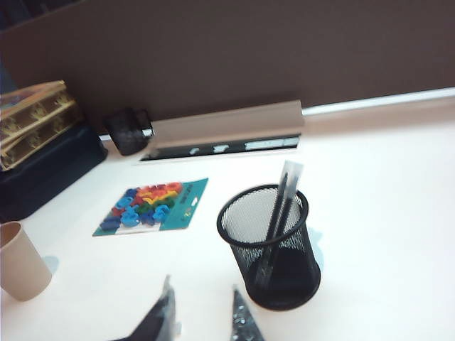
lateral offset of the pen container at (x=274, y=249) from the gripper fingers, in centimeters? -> right 4.4
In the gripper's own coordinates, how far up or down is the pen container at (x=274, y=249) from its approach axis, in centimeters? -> down 12.6
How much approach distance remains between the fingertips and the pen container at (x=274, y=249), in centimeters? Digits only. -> 14.4
